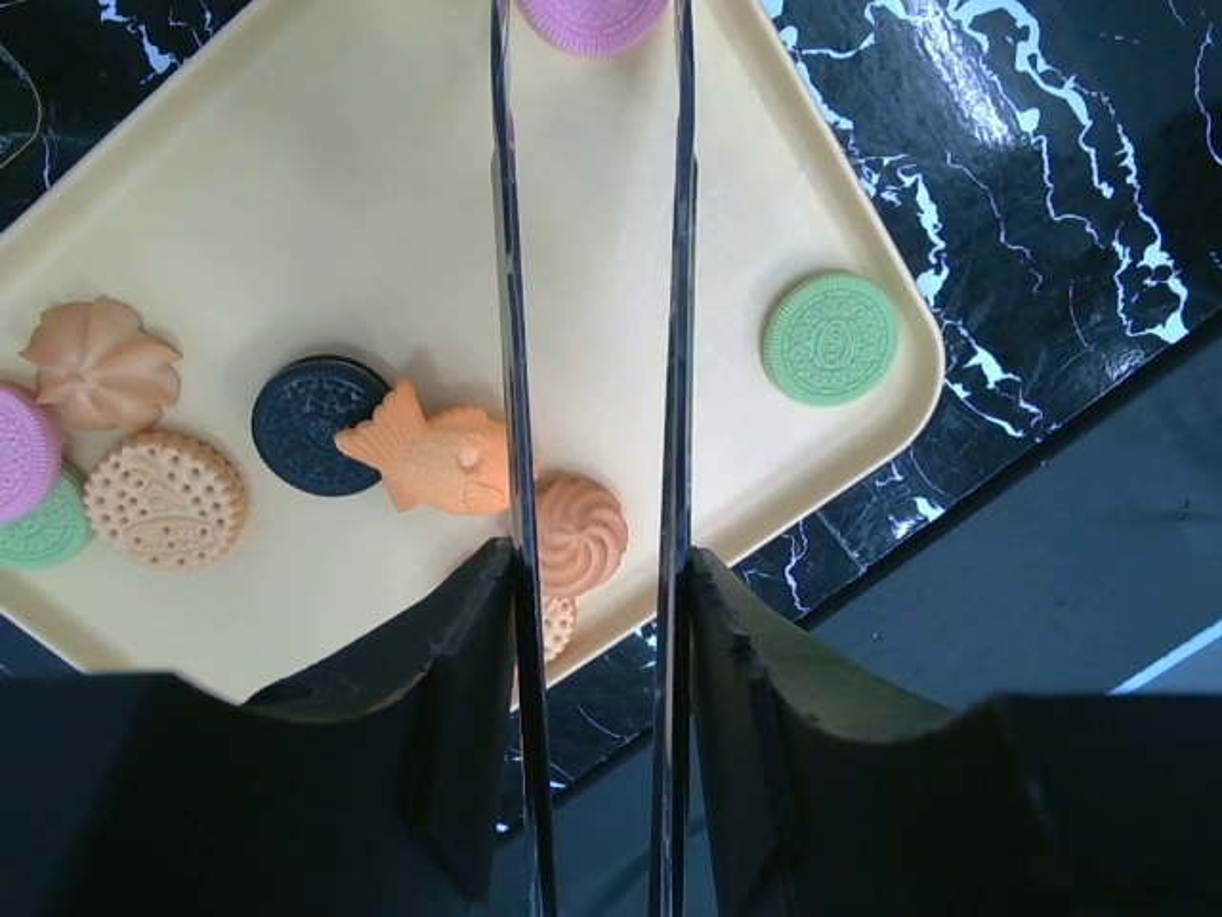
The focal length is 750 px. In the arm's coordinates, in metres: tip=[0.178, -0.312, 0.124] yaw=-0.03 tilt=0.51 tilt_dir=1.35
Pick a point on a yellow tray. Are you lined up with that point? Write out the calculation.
Yellow tray: pixel (287, 170)
Where the gripper would land: (572, 407)
Error right in the picture ≈ -0.083 m
Error up in the picture ≈ 0.074 m
Picture right, in the arm's axes = (cos(yaw), sin(yaw)) = (cos(-0.03), sin(-0.03)) = (1.000, -0.030)
Picture up, in the arm's axes = (-sin(yaw), cos(yaw)) = (0.030, 1.000)
Move = error right * picture right + error up * picture up = -0.083 * (1.000, -0.030) + 0.074 * (0.030, 1.000) = (-0.081, 0.076) m
New position = tip + move = (0.178, -0.312) + (-0.081, 0.076) = (0.097, -0.236) m
Distance to move = sqrt((-0.081)^2 + 0.076^2) = 0.111 m
Lined up (within 0.02 m)? 0.111 >= 0.02, so no
